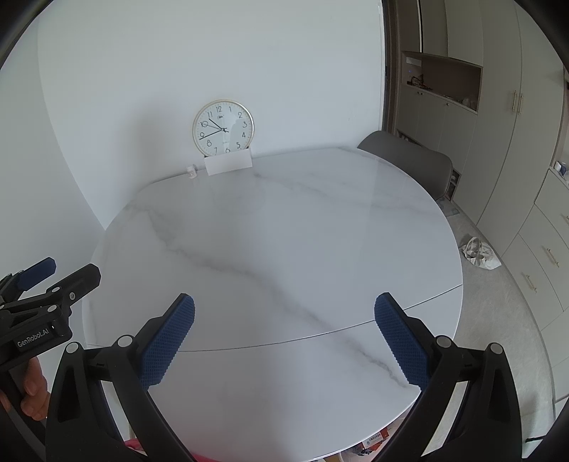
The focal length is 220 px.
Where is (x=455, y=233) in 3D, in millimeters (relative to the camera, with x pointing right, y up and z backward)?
(1417, 8, -1410)

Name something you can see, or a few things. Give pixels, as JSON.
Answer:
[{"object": "crumpled white bag", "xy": [480, 254]}]

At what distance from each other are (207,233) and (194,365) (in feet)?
1.19

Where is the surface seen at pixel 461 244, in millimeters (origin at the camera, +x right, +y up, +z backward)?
(1416, -80, -1320)

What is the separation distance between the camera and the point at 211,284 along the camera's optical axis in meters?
0.47

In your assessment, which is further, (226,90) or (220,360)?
(226,90)

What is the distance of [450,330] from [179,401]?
0.55m

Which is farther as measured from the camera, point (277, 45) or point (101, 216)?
point (101, 216)

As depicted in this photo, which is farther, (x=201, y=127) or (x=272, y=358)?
(x=201, y=127)

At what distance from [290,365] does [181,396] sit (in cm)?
21.9

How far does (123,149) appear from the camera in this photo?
0.72 m

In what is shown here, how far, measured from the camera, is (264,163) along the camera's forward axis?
2.840 ft

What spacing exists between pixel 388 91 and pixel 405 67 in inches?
16.59

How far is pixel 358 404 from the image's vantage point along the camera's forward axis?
27.0 centimetres

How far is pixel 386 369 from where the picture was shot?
306mm

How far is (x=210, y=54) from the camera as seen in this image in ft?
1.86

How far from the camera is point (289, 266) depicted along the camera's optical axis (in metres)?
0.50

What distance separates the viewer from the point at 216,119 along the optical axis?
741 millimetres
